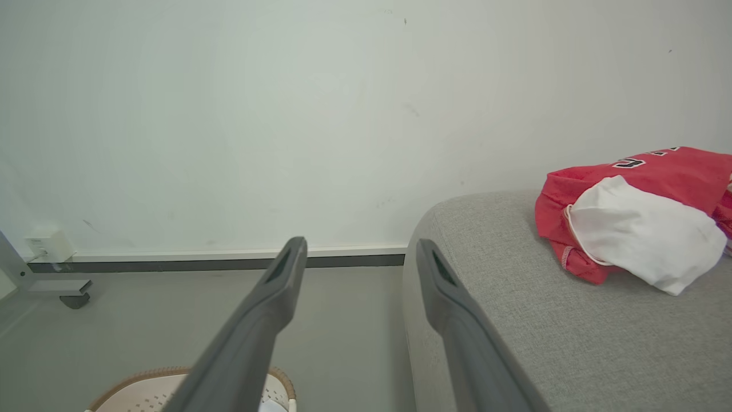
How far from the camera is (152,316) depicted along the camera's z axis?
2.281 feet

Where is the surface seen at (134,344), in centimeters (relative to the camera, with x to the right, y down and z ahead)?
(-54.1, 27.1, 62.8)

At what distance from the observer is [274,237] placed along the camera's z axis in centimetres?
77.7

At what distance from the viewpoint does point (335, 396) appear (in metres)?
0.522

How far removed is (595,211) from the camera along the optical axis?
0.250 meters

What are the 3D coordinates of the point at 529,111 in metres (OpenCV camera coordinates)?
(0.355, -0.253, 0.592)

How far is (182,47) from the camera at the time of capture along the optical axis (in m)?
0.535

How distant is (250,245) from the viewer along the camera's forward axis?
793mm

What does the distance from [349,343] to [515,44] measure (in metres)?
0.701

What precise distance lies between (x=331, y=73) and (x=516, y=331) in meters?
0.554

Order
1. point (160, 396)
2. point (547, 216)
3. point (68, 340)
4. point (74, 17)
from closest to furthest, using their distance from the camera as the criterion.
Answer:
point (547, 216)
point (160, 396)
point (74, 17)
point (68, 340)

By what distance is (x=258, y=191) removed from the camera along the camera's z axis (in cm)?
70.2

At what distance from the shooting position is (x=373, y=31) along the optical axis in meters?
0.521

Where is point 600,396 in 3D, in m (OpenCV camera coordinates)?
(0.160, 0.114, 0.179)

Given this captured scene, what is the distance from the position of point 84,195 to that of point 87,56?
0.364 meters

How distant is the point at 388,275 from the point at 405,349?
233 millimetres

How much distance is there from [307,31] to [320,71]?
72 mm

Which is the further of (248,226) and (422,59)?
(248,226)

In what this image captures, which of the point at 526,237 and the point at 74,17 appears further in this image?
the point at 74,17

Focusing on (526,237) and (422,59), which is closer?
(526,237)

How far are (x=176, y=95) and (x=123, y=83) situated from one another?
0.116 m

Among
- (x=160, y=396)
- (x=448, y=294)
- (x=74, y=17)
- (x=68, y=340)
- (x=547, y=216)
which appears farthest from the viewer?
(x=68, y=340)

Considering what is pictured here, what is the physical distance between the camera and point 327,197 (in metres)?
0.709
